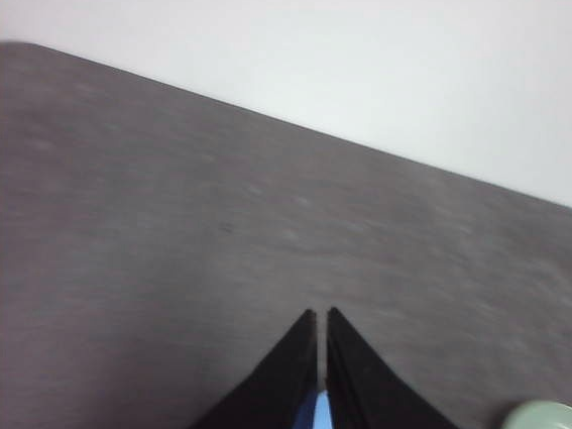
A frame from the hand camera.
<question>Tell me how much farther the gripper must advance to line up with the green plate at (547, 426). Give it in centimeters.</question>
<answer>Around 25.0 cm forward.</answer>
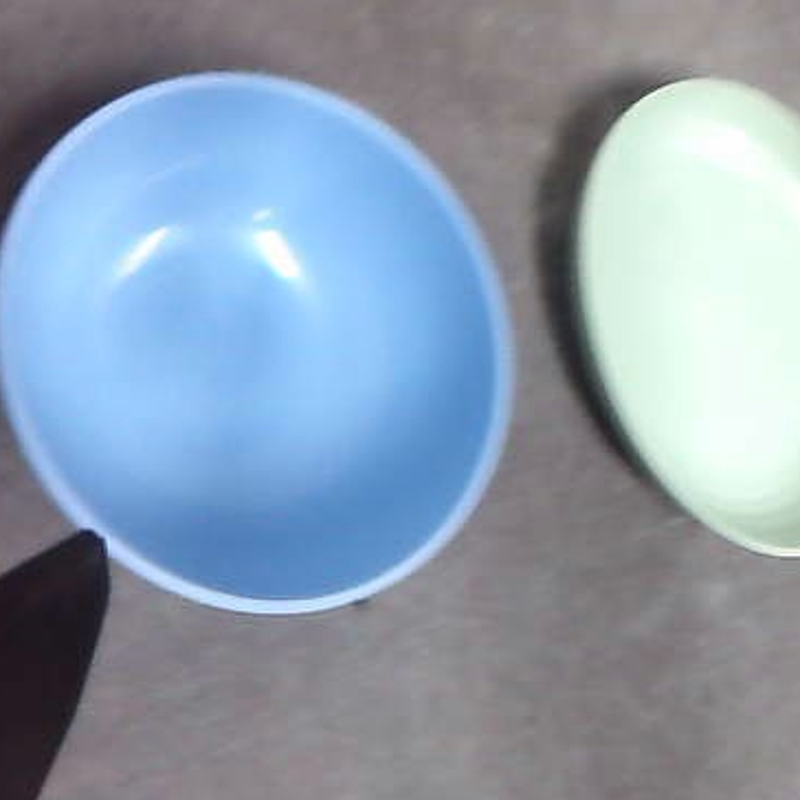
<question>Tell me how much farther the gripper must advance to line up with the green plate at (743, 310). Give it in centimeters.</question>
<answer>Around 30.5 cm forward.</answer>
